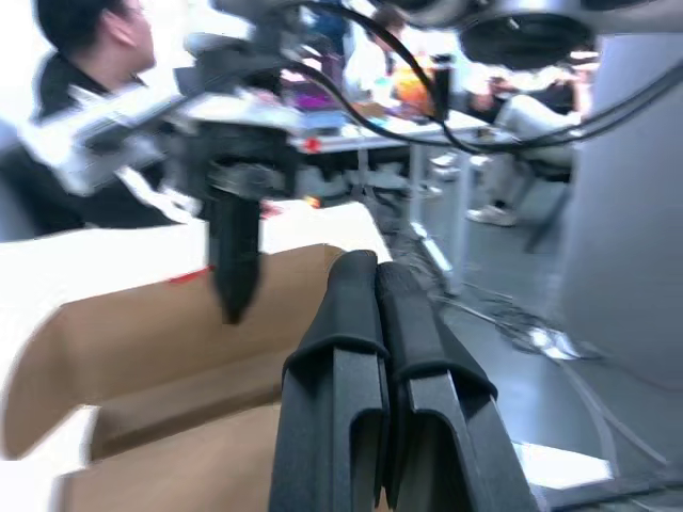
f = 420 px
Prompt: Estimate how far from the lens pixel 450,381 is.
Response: ~62 millimeters.

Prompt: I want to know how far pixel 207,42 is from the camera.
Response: ~202 millimeters.

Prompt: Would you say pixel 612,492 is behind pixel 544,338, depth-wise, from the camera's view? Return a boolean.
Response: False

